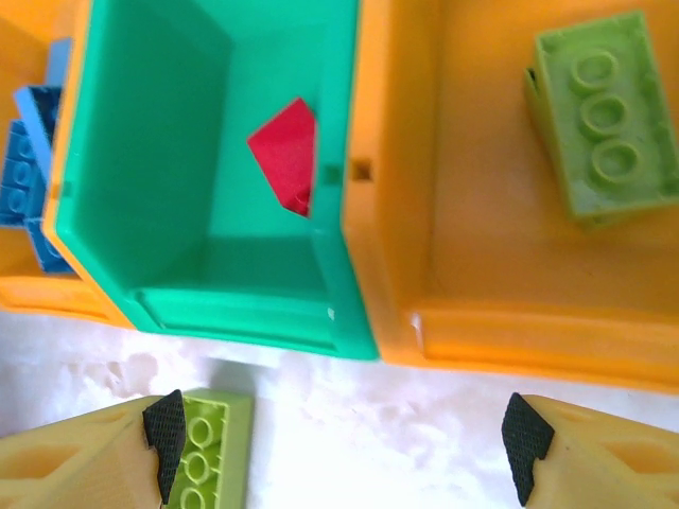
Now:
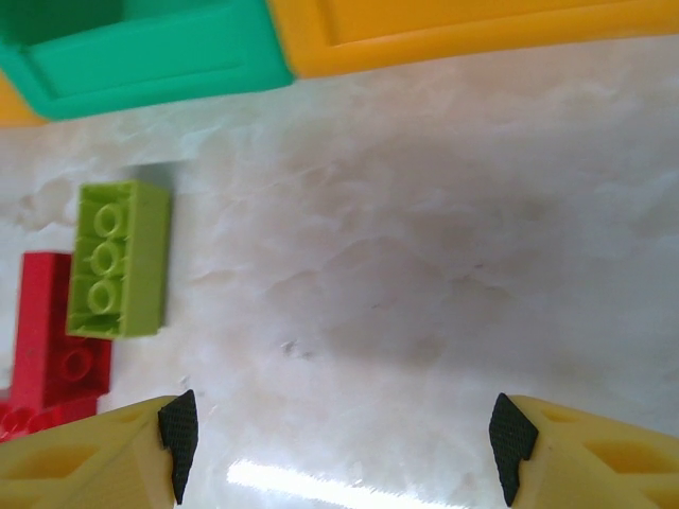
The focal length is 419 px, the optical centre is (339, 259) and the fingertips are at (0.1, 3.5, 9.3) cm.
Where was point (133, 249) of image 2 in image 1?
[223, 465]
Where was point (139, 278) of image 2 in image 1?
[228, 489]
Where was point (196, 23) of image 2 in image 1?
[298, 314]
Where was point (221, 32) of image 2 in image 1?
[320, 324]
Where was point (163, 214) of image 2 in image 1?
[247, 420]
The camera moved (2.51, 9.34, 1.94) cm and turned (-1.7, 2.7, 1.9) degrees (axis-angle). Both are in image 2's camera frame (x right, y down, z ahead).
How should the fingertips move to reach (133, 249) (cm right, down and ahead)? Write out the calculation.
Same point in image 1: (223, 465)
Lens distortion: small
Without the rotation = (223, 465) rotated by (1.7, -2.7, -1.9) degrees = (210, 457)
Parallax in y = 457 - 249 = 208 px
Pixels from centre = 457 - 259 = 198 px
Depth = (focal length * move down - pixels from centre * move ahead) / parallax = (419 * 9.34 - 198 * 1.94) / 208 = (3913.46 - 384.12) / 208 = 3529.34 / 208 = 17.0 cm
Right of the camera = (x - centre x) * depth / focal length = (133 - 339) * 17.0 / 419 = -8.4 cm
Down from the camera = (y - centre y) * depth / focal length = (249 - 259) * 17.0 / 419 = -0.4 cm
Offset = (right, down, depth) - fingertips = (-8.4, -0.4, 17.0) - (0.1, 3.5, 9.3) = (-8.5, -3.9, 7.7) cm
Between the fingers? no
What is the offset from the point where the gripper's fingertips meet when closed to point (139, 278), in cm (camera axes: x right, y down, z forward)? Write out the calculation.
Same point in image 1: (228, 489)
Lens distortion: small
Without the rotation = (228, 489) rotated by (1.7, -2.7, -1.9) degrees = (216, 480)
Parallax in y = 480 - 278 = 202 px
Pixels from centre = 480 - 259 = 221 px
Depth = (focal length * move down - pixels from centre * move ahead) / parallax = (419 * 9.34 - 221 * 1.94) / 202 = (3913.46 - 428.74) / 202 = 3484.72 / 202 = 17.3 cm
Right of the camera = (x - centre x) * depth / focal length = (139 - 339) * 17.3 / 419 = -8.3 cm
Down from the camera = (y - centre y) * depth / focal length = (278 - 259) * 17.3 / 419 = 0.8 cm
Offset = (right, down, depth) - fingertips = (-8.3, 0.8, 17.3) - (0.1, 3.5, 9.3) = (-8.4, -2.7, 8.0) cm
Between the fingers? no
